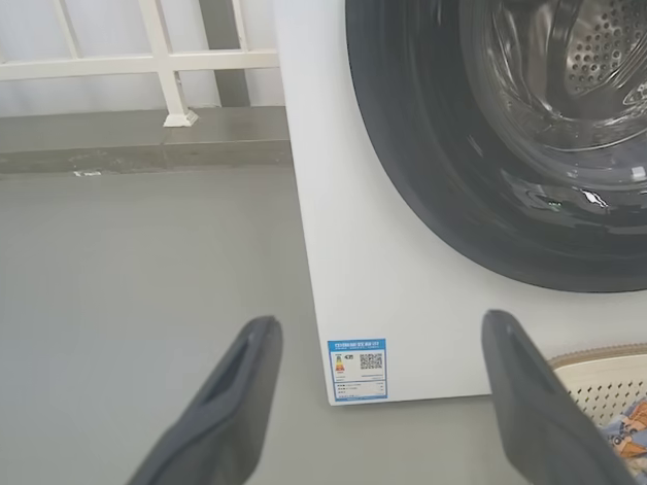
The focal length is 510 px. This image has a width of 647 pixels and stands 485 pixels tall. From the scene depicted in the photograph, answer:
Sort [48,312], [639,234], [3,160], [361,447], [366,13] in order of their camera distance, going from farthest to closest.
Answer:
[3,160] → [48,312] → [361,447] → [639,234] → [366,13]

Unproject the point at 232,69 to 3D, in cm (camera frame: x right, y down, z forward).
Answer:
(-21.3, -40.8, 124.7)

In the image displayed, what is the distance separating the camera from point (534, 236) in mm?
428

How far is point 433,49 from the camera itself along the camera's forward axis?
14.26 inches

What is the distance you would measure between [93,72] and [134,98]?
136mm

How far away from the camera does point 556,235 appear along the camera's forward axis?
426 millimetres

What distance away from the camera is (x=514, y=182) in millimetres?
418

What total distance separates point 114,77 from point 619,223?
1.233 meters

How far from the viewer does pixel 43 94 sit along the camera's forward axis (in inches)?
52.72

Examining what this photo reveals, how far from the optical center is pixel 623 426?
18.18 inches

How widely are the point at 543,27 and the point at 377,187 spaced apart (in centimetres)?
19.4

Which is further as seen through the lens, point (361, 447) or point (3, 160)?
point (3, 160)

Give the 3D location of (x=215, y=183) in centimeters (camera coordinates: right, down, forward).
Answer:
(-23.3, -12.8, 117.0)

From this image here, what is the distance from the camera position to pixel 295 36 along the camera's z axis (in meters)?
0.375

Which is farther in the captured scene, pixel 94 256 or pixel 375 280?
pixel 94 256

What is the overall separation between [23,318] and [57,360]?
12.9 centimetres

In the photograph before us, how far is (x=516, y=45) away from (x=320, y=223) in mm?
227

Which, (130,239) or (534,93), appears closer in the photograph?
(534,93)

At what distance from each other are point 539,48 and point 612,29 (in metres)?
0.065

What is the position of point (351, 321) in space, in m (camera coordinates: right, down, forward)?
(0.029, 0.082, 0.526)

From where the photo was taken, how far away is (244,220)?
1.018m

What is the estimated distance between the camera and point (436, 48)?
0.363m

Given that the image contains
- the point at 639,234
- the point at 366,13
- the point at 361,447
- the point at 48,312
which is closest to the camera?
the point at 366,13
